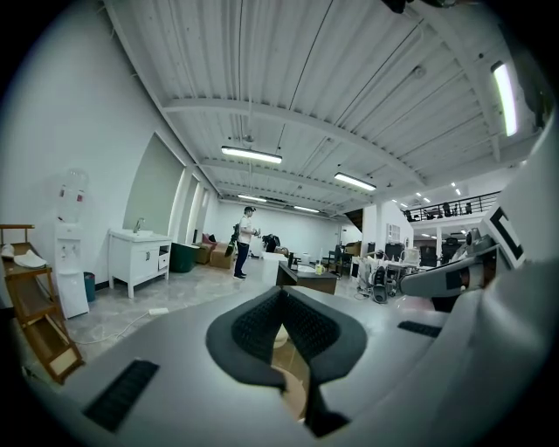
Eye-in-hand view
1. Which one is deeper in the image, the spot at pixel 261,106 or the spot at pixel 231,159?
The spot at pixel 231,159
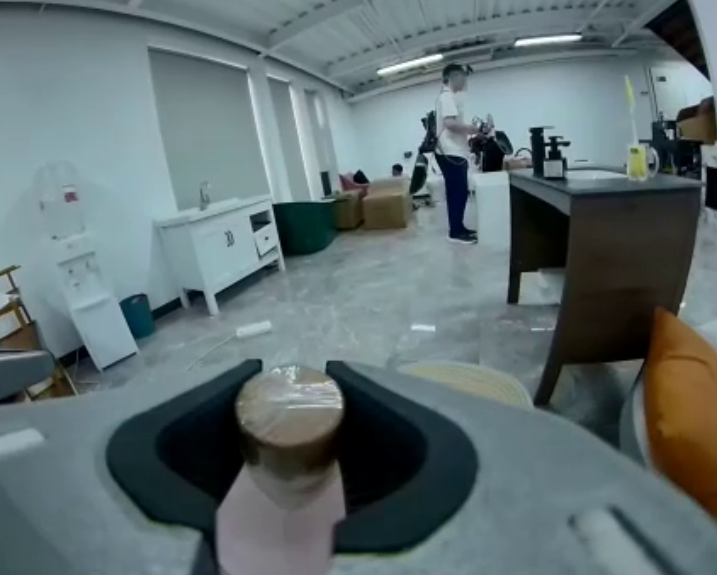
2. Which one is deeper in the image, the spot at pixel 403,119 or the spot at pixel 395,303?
The spot at pixel 403,119
